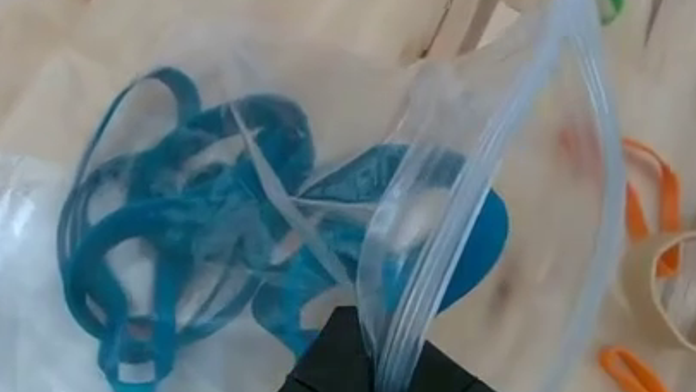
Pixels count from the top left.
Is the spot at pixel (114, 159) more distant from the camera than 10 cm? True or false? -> True
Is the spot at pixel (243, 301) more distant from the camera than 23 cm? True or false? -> False
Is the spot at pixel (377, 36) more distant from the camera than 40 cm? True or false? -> False
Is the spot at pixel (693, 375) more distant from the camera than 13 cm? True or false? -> True
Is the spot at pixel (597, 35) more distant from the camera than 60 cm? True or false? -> False
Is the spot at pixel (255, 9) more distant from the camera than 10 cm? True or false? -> True
